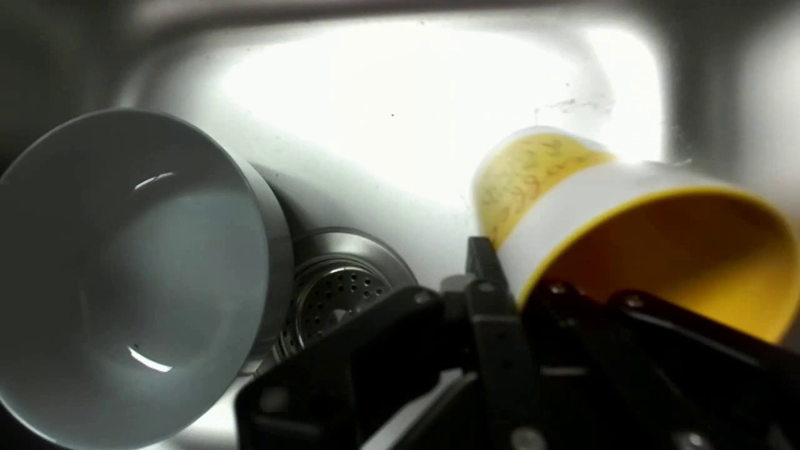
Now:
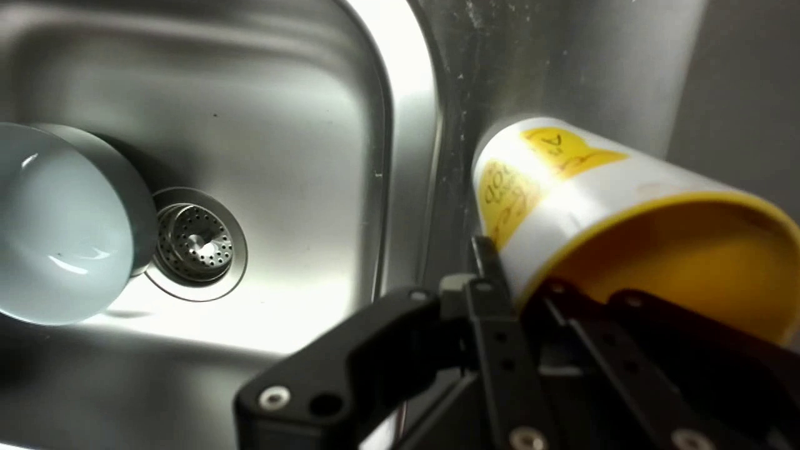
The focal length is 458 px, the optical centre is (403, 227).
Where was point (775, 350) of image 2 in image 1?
on the gripper
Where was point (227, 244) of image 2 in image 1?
hidden
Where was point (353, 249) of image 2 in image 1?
hidden
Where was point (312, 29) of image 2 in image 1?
out of view
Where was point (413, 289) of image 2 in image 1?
on the gripper
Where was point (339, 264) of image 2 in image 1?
hidden
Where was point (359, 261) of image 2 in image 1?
hidden
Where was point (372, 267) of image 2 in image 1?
hidden
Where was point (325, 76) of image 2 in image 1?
[564, 43]
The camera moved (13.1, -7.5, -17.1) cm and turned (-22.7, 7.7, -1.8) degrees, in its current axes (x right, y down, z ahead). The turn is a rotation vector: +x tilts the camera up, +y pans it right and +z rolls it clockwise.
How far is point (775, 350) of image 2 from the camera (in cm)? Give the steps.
Same point in image 1: it moves with the camera, so can't triangulate
Depth ~ 10.2 cm
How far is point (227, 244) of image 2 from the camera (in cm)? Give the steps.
Same point in image 1: hidden, so can't triangulate
Depth ~ 44.6 cm
